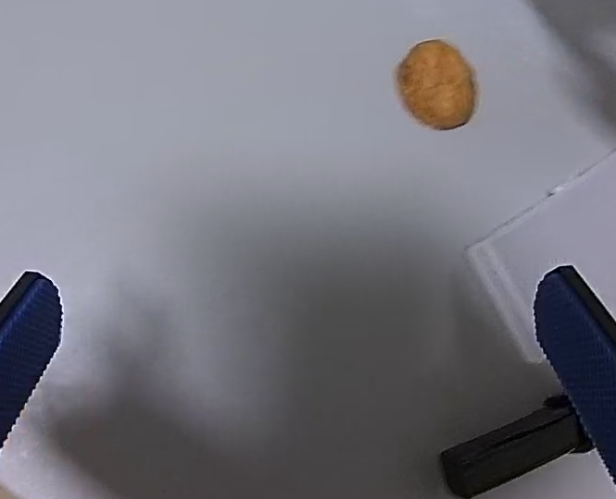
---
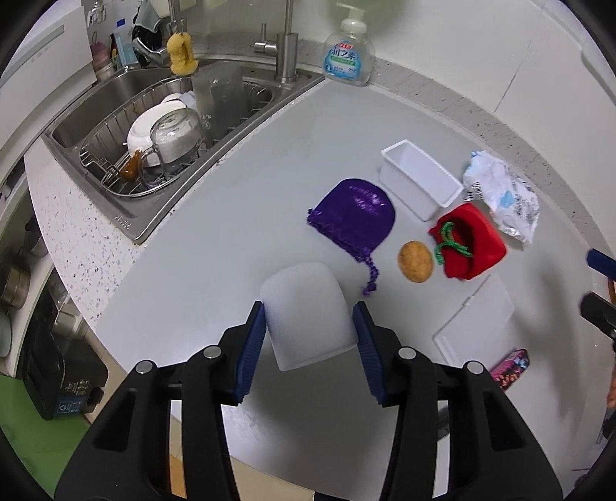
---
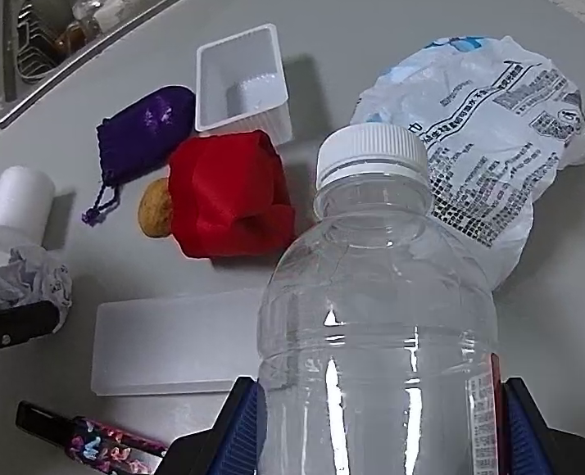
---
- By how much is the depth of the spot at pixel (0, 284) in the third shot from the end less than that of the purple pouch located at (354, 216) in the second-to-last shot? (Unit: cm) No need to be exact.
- 3 centimeters
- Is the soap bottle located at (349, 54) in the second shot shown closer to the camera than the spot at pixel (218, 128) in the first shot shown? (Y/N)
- N
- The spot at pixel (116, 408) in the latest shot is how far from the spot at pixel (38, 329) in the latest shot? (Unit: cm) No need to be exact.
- 6 centimeters
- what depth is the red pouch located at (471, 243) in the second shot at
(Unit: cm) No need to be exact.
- 16 centimeters
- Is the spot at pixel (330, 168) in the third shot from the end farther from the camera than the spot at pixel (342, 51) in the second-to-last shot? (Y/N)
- N
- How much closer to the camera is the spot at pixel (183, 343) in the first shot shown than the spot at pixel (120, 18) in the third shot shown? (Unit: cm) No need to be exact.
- 31 centimeters
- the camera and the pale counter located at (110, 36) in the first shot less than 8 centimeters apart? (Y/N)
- N
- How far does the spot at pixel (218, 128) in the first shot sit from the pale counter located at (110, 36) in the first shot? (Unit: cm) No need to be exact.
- 6 centimeters
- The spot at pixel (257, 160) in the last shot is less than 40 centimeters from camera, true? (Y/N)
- Y
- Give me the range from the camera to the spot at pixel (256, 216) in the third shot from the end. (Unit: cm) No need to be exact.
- 19 centimeters
